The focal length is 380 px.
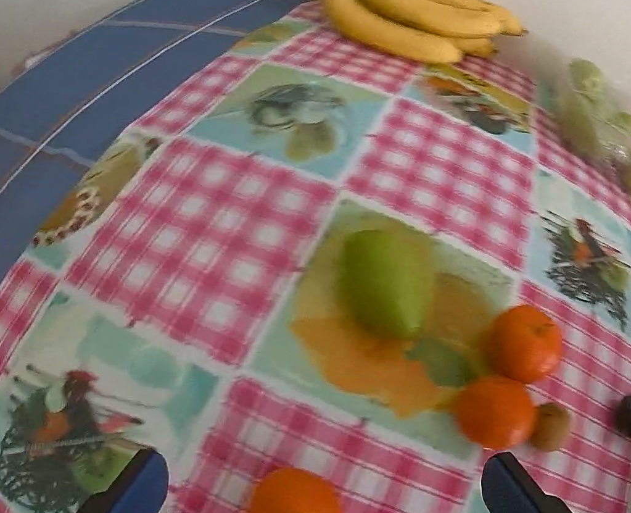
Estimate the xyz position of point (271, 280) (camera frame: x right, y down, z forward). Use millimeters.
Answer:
(-23, 12, 192)

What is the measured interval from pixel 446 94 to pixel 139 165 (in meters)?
0.256

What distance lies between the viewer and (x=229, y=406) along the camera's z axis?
0.510 ft

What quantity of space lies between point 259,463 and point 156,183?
0.177 metres

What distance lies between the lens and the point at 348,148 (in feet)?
0.824

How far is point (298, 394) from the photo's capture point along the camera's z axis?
0.528 ft

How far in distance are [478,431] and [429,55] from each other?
1.107 feet

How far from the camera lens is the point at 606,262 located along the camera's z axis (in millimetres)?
227

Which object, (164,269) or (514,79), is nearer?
(164,269)

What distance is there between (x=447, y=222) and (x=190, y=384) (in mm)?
172

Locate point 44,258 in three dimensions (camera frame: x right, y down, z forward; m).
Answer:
(-0.166, -0.008, 0.191)

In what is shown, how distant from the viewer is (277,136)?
253 millimetres

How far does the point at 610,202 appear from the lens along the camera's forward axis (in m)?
0.264

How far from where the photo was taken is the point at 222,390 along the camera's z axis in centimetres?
15.9

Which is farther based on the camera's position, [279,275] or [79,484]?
[279,275]

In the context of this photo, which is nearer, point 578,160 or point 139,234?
point 139,234

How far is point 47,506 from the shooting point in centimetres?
11.7

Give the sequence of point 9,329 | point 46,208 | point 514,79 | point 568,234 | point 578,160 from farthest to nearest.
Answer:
1. point 514,79
2. point 578,160
3. point 568,234
4. point 46,208
5. point 9,329

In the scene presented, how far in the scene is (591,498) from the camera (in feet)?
0.448

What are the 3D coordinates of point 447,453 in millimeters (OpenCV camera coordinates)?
(62, 89, 150)

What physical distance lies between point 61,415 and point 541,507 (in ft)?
0.647

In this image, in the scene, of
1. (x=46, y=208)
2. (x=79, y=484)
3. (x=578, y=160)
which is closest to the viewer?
(x=79, y=484)

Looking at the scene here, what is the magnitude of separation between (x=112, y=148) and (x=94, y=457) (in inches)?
8.22
